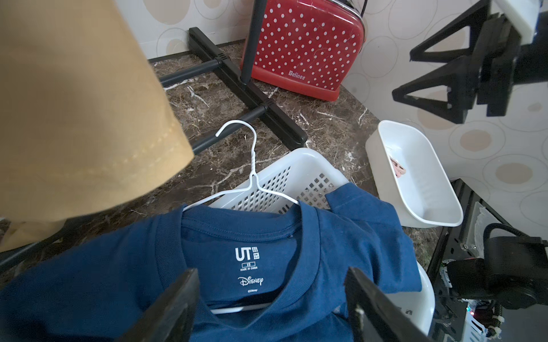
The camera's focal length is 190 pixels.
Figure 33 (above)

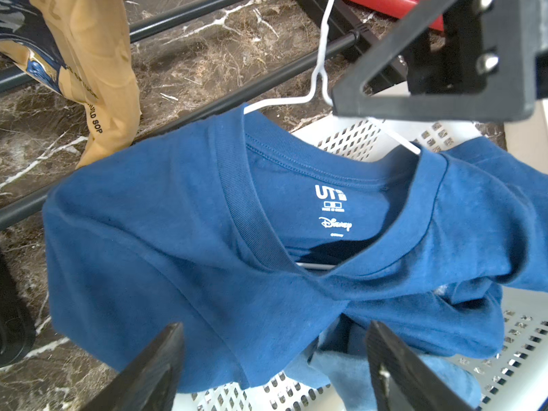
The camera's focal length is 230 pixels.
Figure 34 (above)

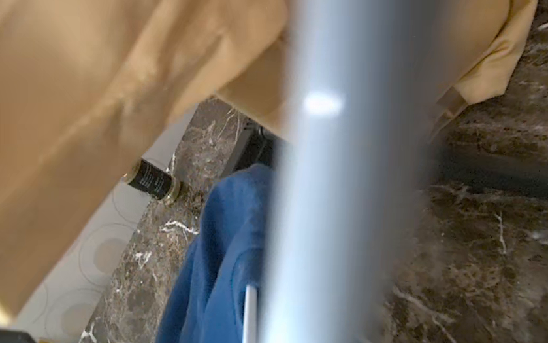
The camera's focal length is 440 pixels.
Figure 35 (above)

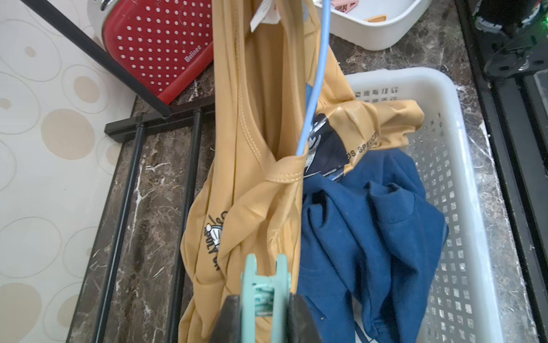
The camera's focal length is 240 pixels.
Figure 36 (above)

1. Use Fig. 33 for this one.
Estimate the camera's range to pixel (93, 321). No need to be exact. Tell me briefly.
About 13 cm.
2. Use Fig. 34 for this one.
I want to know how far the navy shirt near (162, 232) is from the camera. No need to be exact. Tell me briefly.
Roughly 15 cm.
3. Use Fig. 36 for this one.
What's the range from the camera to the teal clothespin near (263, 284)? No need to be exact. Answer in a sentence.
The camera is 10 cm from the teal clothespin near (263, 284).
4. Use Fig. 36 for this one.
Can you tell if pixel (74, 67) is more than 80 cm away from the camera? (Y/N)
N
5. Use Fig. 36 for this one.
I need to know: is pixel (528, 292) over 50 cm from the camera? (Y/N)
N
